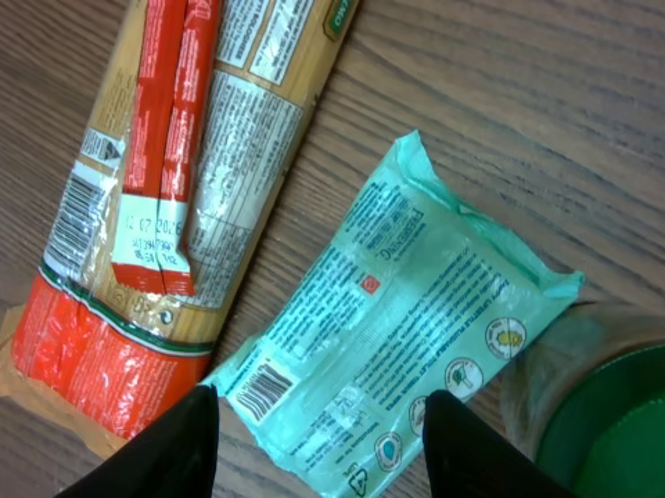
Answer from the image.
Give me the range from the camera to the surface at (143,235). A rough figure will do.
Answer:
approximately 6 in
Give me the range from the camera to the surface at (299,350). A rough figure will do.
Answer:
approximately 6 in
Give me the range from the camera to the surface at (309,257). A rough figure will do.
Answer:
approximately 7 in
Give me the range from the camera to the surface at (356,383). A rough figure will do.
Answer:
approximately 6 in
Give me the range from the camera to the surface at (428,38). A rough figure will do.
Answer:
approximately 7 in
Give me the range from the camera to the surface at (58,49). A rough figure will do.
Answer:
approximately 8 in
